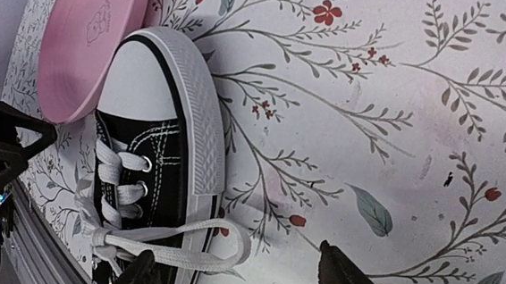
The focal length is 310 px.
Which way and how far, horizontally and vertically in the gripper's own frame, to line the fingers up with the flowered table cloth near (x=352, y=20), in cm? 5cm right; 7cm up
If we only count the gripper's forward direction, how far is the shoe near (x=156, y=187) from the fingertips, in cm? roughly 6cm
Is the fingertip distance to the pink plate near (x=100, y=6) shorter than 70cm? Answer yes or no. yes
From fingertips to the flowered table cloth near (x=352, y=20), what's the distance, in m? roughly 0.11m
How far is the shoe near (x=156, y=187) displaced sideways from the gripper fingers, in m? 0.04m left
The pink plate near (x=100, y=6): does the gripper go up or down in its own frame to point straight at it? up
